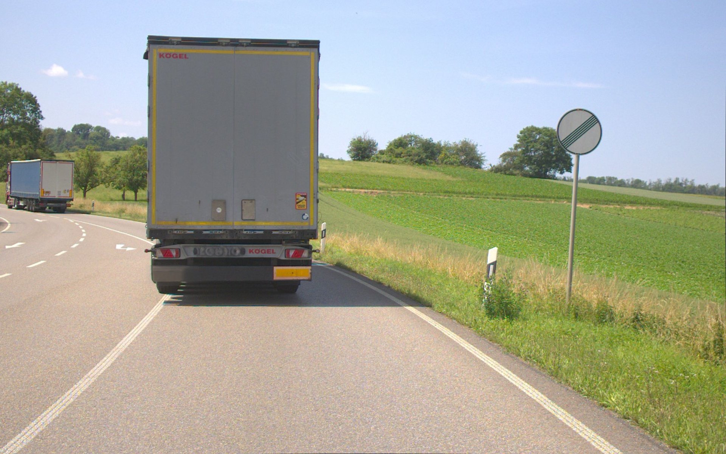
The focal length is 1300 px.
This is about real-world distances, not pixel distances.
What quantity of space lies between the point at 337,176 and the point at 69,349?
6243 mm

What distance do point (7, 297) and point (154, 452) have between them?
518 inches

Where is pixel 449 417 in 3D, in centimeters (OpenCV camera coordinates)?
(64, 141, 946)

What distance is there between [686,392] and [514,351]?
3.64 metres

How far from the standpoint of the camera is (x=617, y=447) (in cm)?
839

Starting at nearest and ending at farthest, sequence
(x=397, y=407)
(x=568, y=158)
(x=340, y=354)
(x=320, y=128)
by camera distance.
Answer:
(x=397, y=407) < (x=340, y=354) < (x=568, y=158) < (x=320, y=128)

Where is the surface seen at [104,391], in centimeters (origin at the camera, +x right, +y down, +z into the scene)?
(-208, 136, 1052)

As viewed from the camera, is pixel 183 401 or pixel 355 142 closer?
pixel 183 401

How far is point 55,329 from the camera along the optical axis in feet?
50.9

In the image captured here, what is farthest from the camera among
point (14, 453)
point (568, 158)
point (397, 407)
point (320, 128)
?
point (320, 128)

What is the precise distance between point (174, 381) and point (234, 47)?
8.46 metres

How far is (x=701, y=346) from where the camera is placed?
575 inches

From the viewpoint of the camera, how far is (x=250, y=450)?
808cm

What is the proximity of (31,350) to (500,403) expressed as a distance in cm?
552

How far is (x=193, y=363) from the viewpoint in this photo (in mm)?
12443

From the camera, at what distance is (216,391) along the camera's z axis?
1054 centimetres

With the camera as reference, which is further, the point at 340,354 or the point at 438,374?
the point at 340,354

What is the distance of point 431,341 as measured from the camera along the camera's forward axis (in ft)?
48.1

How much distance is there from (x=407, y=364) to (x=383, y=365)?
0.24 metres

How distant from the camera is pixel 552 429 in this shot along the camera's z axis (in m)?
9.06

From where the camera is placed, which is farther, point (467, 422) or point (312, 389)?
point (312, 389)

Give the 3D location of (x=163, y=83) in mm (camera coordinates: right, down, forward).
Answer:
(-2831, -1990, 18617)

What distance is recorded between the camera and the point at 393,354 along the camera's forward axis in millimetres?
13318
